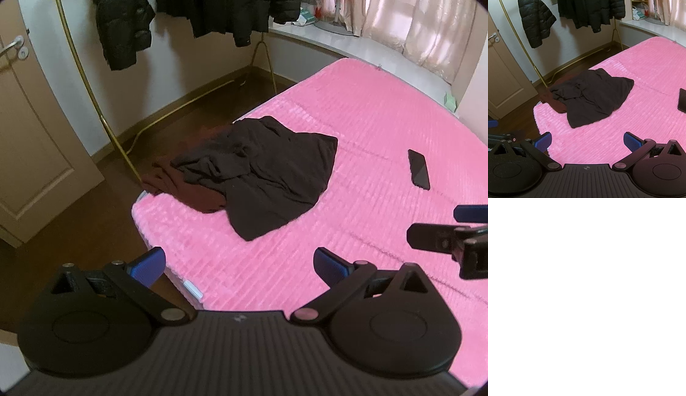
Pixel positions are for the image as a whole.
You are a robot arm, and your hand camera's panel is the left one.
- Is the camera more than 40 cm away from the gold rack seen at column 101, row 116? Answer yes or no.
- Yes
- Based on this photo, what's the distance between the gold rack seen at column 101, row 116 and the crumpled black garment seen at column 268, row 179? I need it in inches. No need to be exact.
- 35 in
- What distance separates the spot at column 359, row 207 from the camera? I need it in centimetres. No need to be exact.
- 55 cm
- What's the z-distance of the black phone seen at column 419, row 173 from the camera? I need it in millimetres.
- 608 mm
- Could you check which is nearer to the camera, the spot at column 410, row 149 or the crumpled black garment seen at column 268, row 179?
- The crumpled black garment seen at column 268, row 179
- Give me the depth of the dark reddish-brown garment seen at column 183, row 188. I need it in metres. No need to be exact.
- 0.57 m
